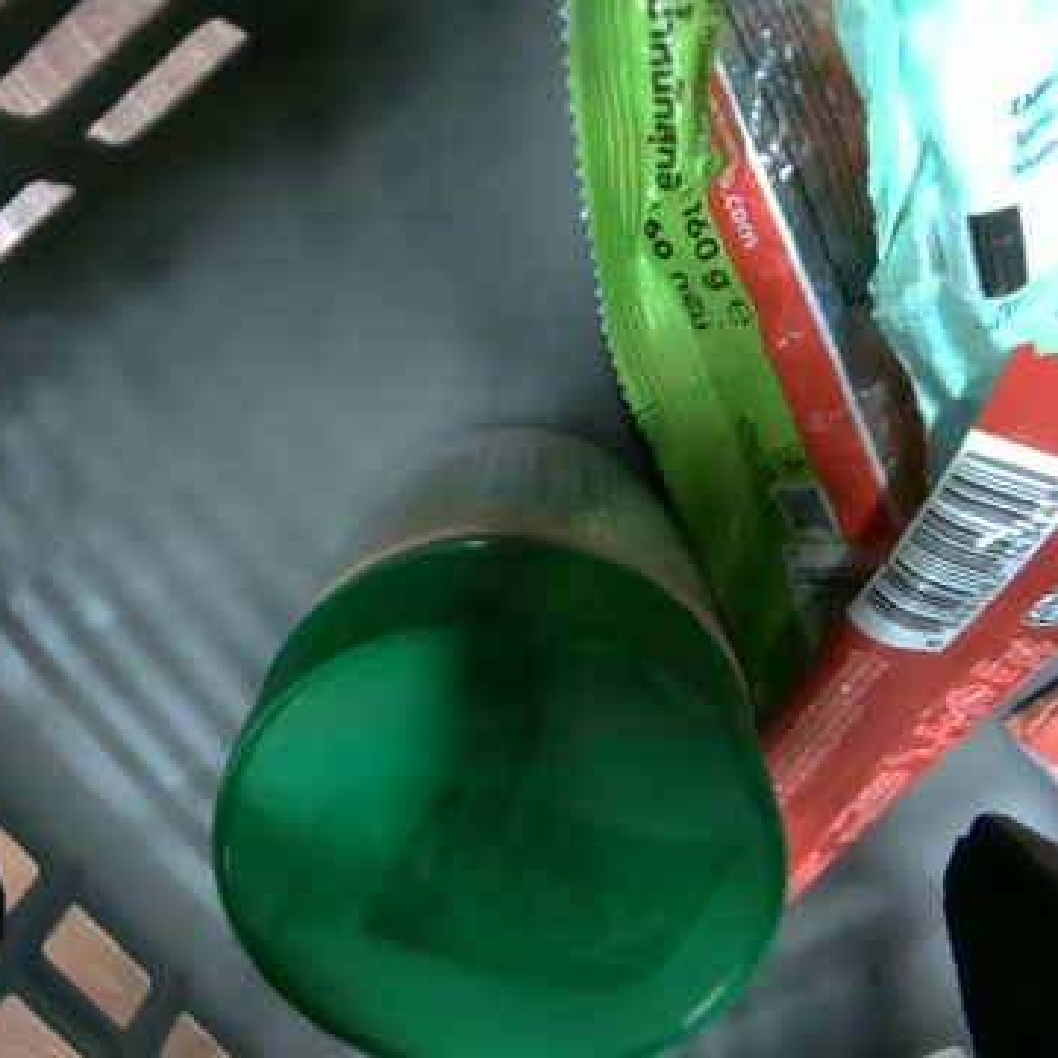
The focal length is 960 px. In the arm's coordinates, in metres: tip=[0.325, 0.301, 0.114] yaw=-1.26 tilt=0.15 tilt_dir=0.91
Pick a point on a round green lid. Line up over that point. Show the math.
Round green lid: at (498, 833)
Where the gripper would land: (478, 819)
Error right in the picture ≈ 0.003 m
Error up in the picture ≈ -0.002 m
Picture right, in the arm's axes = (cos(yaw), sin(yaw)) = (cos(-1.26), sin(-1.26)) = (0.306, -0.952)
Picture up, in the arm's axes = (-sin(yaw), cos(yaw)) = (0.952, 0.306)
Move = error right * picture right + error up * picture up = 0.003 * (0.306, -0.952) + (-0.002) * (0.952, 0.306) = (-0.001, -0.003) m
New position = tip + move = (0.325, 0.301) + (-0.001, -0.003) = (0.324, 0.298) m
Length of the move = sqrt((-0.001)^2 + (-0.003)^2) = 0.003 m
Lined up to begin with (within 0.02 m)? 0.003 < 0.02, so yes
